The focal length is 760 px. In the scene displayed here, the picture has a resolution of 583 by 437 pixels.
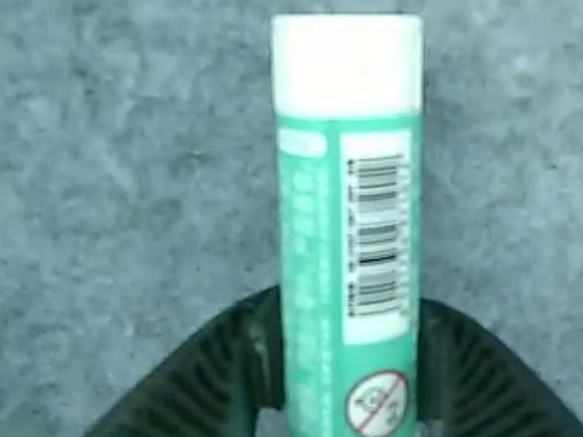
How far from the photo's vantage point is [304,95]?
3.93 inches

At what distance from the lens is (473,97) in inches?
4.71

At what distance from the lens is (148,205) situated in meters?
0.135

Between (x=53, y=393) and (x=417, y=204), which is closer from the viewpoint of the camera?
(x=417, y=204)

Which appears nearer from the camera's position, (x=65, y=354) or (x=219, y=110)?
(x=219, y=110)

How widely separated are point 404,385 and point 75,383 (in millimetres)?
68

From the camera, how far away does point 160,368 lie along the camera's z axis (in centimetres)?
10.7

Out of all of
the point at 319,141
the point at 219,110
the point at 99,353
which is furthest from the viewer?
the point at 99,353

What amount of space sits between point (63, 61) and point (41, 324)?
1.91 inches

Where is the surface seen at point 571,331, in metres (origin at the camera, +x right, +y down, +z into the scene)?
(0.050, 0.020, 0.133)

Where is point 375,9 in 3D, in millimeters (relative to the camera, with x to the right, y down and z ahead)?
(13, -33, 117)

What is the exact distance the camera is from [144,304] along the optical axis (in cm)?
14.2

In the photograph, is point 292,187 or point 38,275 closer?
point 292,187

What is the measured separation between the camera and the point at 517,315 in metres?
0.133

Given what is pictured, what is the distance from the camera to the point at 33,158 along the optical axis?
0.134 m

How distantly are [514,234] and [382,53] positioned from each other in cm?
4.7

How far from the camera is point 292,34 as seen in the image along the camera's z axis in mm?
99

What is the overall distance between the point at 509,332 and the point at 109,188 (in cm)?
7.4

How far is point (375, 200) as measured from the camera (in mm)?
103

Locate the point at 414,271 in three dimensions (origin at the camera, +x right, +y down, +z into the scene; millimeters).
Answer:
(18, 8, 109)

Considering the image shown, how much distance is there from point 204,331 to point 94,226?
3.4 cm

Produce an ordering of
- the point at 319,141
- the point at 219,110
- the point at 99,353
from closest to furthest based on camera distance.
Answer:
the point at 319,141
the point at 219,110
the point at 99,353

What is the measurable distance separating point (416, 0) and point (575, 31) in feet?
0.084
